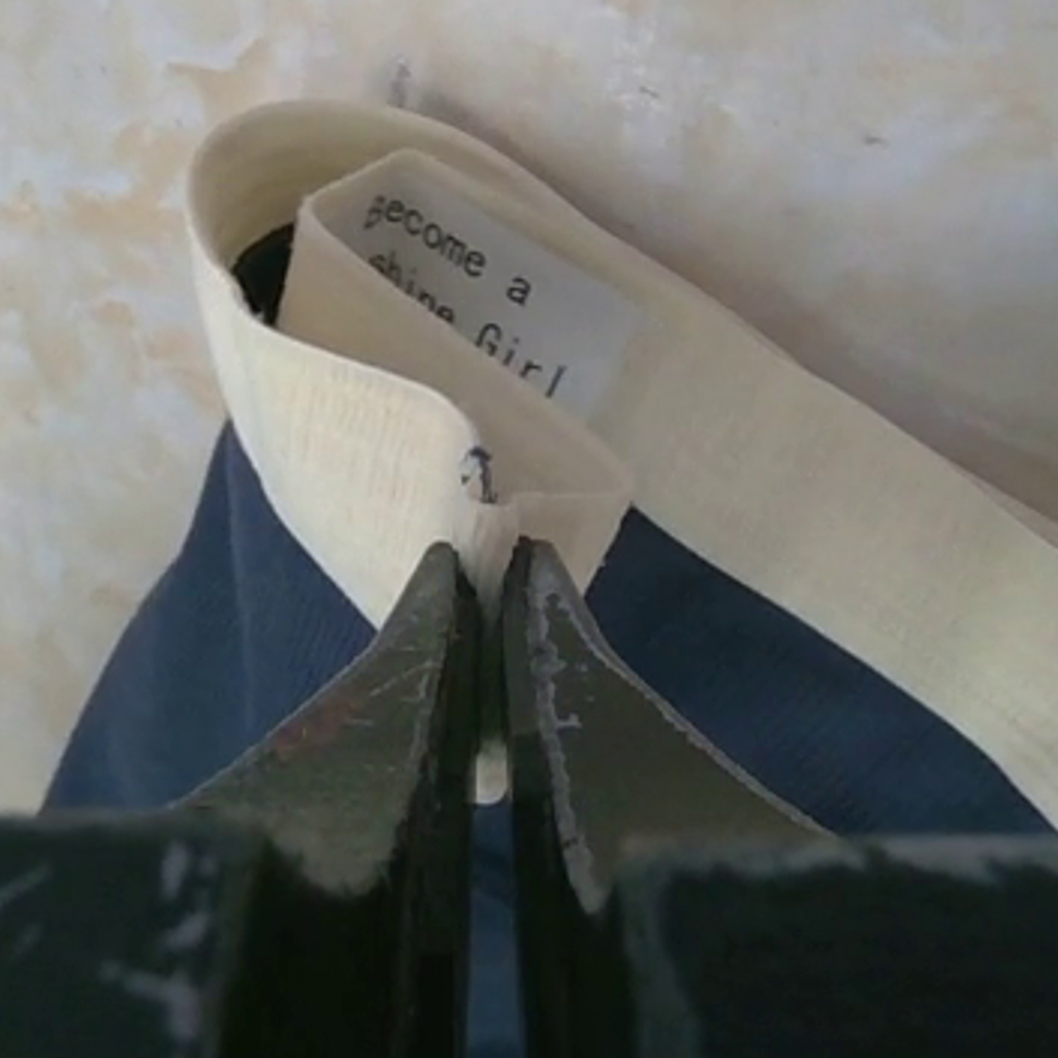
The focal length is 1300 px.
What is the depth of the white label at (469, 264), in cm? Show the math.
True size ~ 4.9 cm
Opposite edges: (347, 178), (616, 369)
Size in pixels = sqrt((616 - 347)**2 + (369 - 178)**2) = 330 px
Depth = focal length * true size / size in pixels = 1300 * 4.9 / 330 = 19.3 cm
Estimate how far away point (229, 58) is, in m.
0.24
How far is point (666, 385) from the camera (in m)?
0.20
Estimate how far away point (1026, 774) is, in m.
0.18
